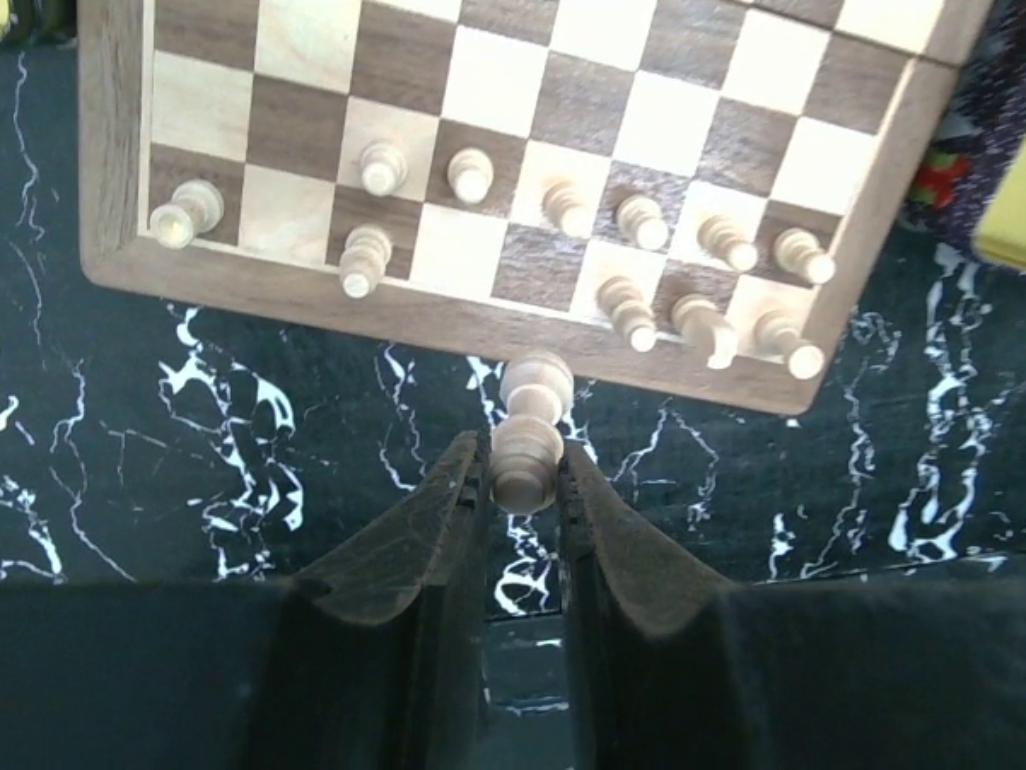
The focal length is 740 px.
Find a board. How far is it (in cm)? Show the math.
Location: (634, 70)
Endpoints: (82, 181), (907, 181)
Size in the image = 907 - 82 = 825 px
True size ~ 29.2 cm
Distance = focal length * true size / size in the image = 740 * 29.2 / 825 = 26.2 cm
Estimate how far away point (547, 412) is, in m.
0.163
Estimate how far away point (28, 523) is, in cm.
33.1
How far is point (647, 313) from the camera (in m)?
0.253
